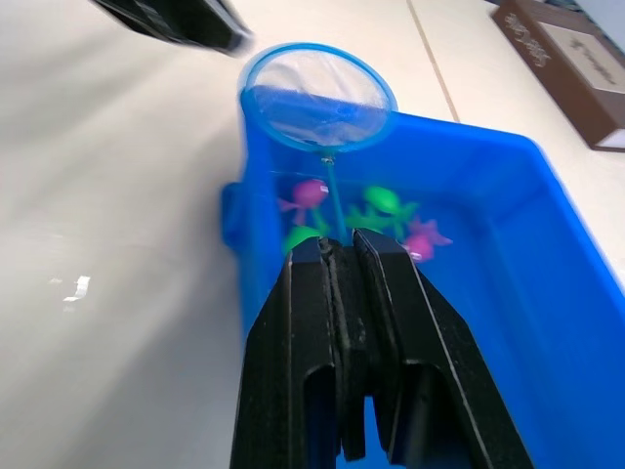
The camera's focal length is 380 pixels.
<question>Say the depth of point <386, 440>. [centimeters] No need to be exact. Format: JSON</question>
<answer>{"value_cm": 6}</answer>
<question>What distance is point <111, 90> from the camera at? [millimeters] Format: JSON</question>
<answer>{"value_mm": 243}</answer>
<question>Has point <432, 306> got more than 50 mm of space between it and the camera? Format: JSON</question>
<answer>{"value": true}</answer>
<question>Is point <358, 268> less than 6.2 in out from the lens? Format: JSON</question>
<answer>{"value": true}</answer>
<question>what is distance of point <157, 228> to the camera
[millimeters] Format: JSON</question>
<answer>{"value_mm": 204}</answer>
